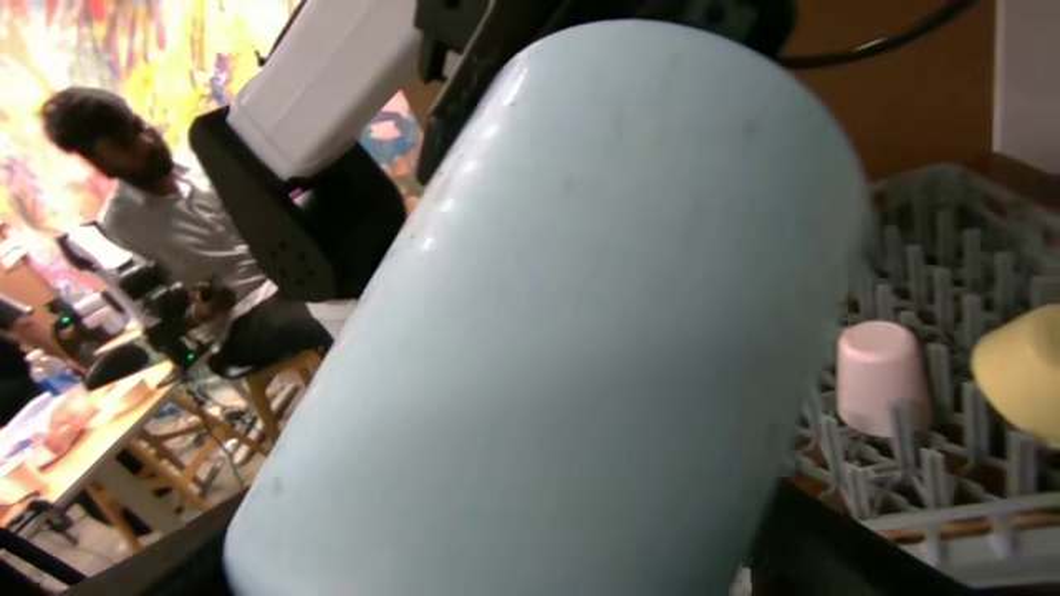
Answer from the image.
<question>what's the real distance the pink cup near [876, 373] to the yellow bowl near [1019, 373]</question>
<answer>9.2 centimetres.</answer>
